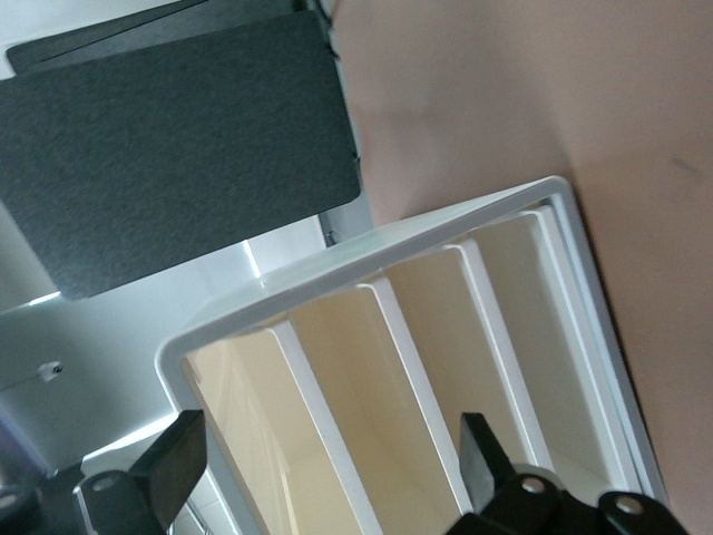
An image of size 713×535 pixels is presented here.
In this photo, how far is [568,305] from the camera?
0.320m

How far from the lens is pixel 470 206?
0.311 metres

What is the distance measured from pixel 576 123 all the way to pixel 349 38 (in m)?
0.382

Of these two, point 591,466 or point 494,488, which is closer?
point 494,488

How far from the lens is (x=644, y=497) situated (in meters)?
0.097

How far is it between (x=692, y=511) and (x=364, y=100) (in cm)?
54.8

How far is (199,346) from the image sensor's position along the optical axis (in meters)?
0.236

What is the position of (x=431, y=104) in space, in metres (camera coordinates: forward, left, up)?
(0.439, -0.073, 0.171)

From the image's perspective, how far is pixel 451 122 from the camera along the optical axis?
1.367 feet

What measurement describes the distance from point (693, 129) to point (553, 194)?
8.9 cm

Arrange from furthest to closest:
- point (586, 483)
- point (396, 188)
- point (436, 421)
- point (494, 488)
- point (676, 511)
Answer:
point (396, 188), point (586, 483), point (676, 511), point (436, 421), point (494, 488)

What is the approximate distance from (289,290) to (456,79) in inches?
10.36

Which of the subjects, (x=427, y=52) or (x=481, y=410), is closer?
(x=481, y=410)

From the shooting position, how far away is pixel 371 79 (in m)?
0.547

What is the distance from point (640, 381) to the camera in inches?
12.43

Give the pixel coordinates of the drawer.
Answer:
[240, 411]

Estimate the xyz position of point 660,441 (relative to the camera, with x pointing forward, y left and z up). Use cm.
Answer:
(32.0, -22.5, -12.7)

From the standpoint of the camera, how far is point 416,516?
425mm
